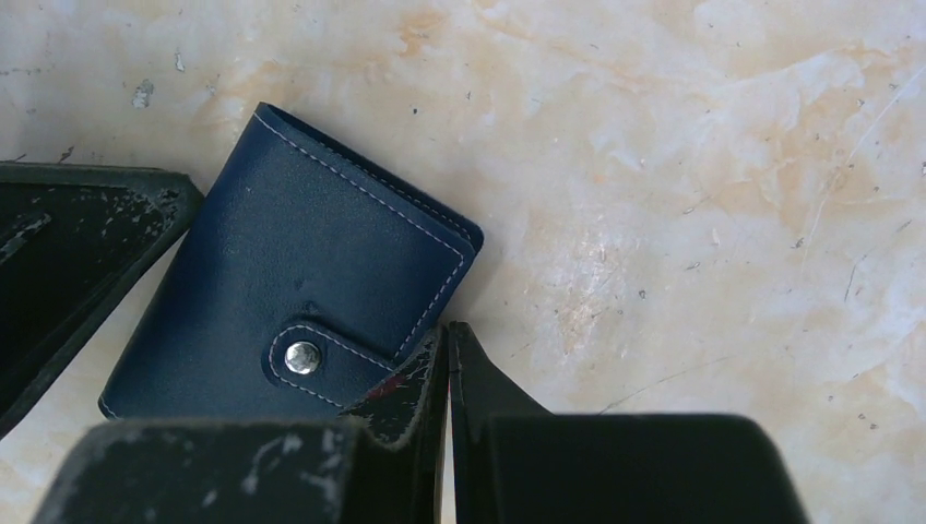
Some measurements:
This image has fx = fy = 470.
the blue wallet seen at (325, 255) along-axis offset from fingertips: 0.5 centimetres.
the silver stud seen at (304, 355) side relative to gripper (left/right): Left.
L/R of the blue wallet seen at (325, 255) w.r.t. gripper: Left.
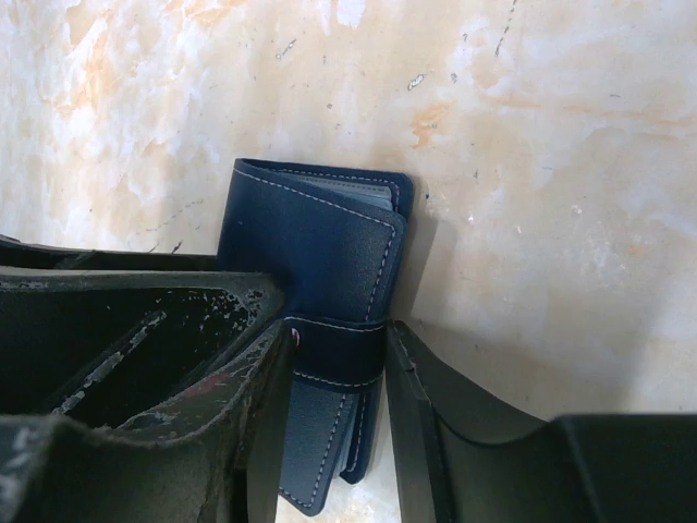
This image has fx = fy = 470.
the blue wallet seen at (317, 218) along-axis offset from fingertips: 2.7 centimetres.
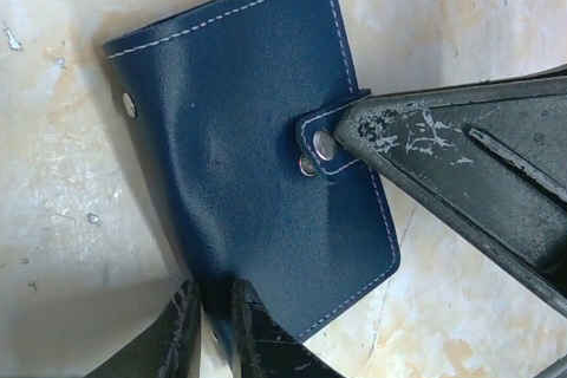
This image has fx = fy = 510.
the blue wallet seen at (236, 72) along-axis offset from fingertips: 3.9 centimetres.
